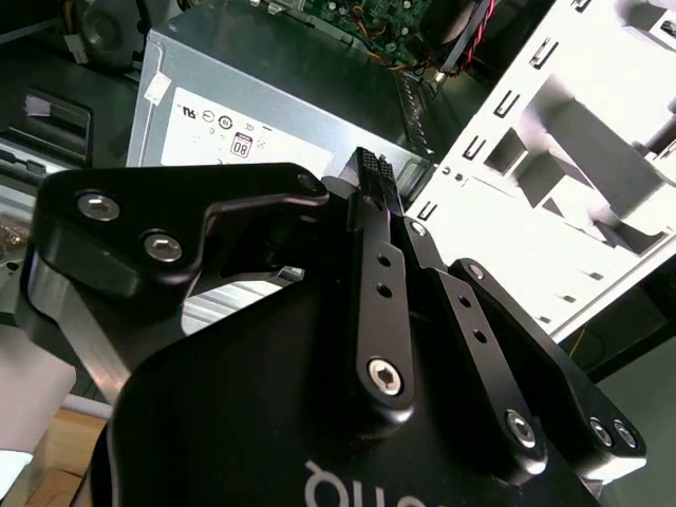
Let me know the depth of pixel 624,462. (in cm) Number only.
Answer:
8.6
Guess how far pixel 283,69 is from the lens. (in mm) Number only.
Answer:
211
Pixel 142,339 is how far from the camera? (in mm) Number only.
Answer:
72
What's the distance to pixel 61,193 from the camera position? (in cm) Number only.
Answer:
7.4
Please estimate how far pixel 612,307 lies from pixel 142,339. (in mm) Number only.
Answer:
1892
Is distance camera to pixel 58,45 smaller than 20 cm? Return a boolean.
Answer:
False
